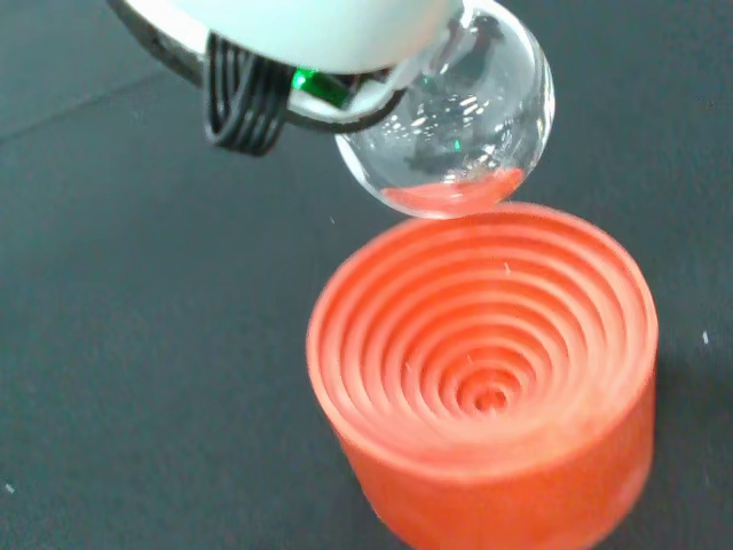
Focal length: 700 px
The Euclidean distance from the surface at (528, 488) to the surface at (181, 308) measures 7.4 inches.
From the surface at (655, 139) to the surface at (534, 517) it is 7.8 inches.
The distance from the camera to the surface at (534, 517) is 7.0 inches.
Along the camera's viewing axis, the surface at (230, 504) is 9.2 inches out.
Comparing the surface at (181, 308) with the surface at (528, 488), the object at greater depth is the surface at (181, 308).
